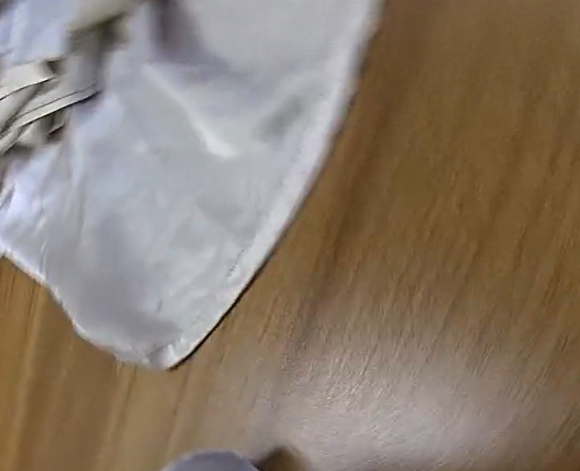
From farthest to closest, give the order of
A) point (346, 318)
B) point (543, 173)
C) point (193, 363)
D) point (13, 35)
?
point (13, 35) → point (193, 363) → point (346, 318) → point (543, 173)

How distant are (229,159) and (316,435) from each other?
10.6 centimetres

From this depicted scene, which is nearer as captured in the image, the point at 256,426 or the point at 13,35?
the point at 256,426

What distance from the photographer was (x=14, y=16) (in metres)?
0.297

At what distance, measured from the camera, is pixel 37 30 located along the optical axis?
0.298 metres

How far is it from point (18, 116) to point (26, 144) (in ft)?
0.082

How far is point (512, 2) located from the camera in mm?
154

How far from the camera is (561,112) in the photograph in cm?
14.1

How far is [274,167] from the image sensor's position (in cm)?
20.9

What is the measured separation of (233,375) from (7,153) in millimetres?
275

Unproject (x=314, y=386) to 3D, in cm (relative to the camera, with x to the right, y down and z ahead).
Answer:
(0.8, 4.6, 18.3)

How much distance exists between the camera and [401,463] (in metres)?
0.156

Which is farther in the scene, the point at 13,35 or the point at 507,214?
the point at 13,35

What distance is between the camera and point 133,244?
10.44 inches

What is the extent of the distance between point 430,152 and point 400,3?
52 millimetres

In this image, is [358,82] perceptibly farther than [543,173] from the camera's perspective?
Yes

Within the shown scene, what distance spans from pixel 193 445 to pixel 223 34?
0.549 ft

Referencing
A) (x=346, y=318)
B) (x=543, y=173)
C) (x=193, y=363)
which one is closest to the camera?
(x=543, y=173)

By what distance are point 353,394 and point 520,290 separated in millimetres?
59

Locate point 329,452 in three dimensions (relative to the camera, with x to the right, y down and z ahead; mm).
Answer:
(13, 64, 174)

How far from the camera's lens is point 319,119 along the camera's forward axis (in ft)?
0.651

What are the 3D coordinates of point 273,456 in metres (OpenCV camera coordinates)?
(-0.004, 0.072, 0.190)

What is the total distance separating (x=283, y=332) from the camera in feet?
0.648
